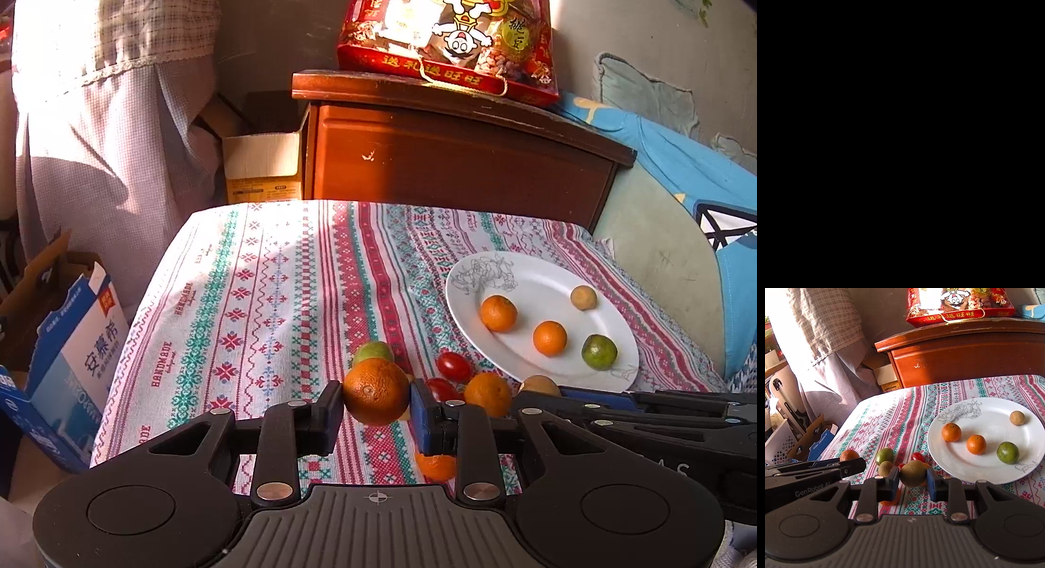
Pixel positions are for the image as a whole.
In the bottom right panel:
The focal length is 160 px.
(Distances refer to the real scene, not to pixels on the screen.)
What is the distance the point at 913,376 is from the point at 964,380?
14.3 cm

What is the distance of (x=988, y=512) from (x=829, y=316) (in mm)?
682

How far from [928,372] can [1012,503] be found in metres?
0.409

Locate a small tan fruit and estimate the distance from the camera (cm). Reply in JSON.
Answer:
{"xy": [1017, 417], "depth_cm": 21.4}

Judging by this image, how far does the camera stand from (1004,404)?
271mm

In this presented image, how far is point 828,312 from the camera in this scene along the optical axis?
437 mm

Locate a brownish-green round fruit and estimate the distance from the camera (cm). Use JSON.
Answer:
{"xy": [913, 473], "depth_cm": 13.2}

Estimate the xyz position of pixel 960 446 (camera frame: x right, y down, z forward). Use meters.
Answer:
(0.087, 0.029, 0.239)

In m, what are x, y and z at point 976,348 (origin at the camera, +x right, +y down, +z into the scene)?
(0.173, -0.198, 0.333)

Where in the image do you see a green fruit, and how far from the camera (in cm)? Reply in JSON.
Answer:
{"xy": [884, 456], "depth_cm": 25.7}

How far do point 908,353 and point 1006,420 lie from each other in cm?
29.6

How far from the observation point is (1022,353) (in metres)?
0.294

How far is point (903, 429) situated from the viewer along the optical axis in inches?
12.95

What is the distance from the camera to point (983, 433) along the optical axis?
245mm

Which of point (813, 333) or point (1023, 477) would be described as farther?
point (813, 333)

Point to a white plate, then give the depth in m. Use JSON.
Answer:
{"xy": [989, 473], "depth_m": 0.180}

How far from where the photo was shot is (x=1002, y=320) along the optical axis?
25.2 centimetres

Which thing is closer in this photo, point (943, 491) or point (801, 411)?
point (943, 491)

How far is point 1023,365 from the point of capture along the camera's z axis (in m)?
0.311

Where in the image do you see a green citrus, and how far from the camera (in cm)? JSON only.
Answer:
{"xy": [1008, 453], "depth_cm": 17.3}

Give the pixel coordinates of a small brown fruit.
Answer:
(886,468)

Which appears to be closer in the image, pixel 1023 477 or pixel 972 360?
pixel 1023 477

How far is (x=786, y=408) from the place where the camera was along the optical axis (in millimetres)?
645
